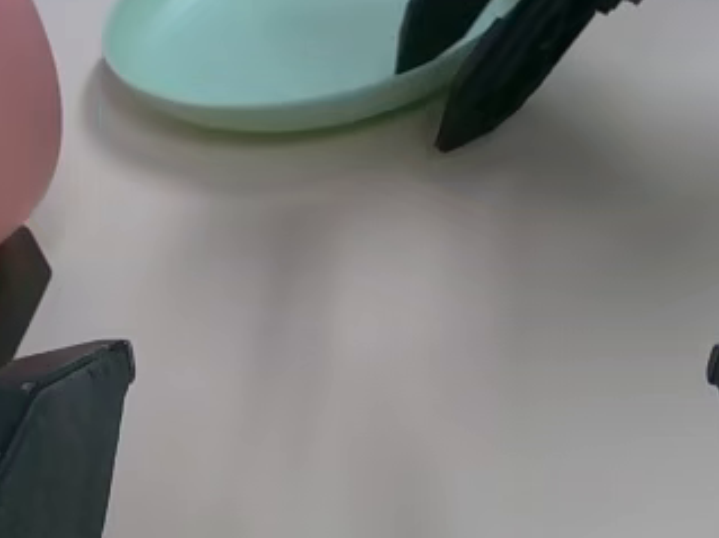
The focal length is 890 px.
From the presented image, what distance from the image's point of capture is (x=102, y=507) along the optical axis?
9.1cm

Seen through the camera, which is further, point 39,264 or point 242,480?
point 39,264

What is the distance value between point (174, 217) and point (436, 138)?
0.098 m

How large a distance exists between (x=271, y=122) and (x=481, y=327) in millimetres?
124

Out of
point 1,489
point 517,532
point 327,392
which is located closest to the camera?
point 1,489

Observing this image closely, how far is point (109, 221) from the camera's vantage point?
0.323 metres

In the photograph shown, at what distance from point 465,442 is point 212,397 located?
0.074 meters

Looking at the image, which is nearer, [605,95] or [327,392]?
[327,392]

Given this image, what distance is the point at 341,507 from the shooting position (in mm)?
221

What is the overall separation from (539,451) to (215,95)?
21.4cm

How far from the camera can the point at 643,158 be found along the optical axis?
11.76 inches

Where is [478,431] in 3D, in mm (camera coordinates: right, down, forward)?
(31, 43, 232)

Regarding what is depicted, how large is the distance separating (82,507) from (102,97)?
330 millimetres

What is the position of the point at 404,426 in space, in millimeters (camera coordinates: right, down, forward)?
(12, 43, 237)

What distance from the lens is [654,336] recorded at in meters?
0.245

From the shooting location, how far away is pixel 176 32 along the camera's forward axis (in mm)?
414

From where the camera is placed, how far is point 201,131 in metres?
0.356

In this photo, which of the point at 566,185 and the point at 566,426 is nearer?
the point at 566,426

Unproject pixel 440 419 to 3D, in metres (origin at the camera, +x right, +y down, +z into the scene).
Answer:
(0.021, 0.041, 0.236)

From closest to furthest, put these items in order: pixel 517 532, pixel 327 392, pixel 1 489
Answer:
pixel 1 489 < pixel 517 532 < pixel 327 392

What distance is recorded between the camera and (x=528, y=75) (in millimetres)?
299

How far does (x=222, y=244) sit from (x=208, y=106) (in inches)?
2.45

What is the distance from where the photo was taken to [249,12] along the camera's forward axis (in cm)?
41.8
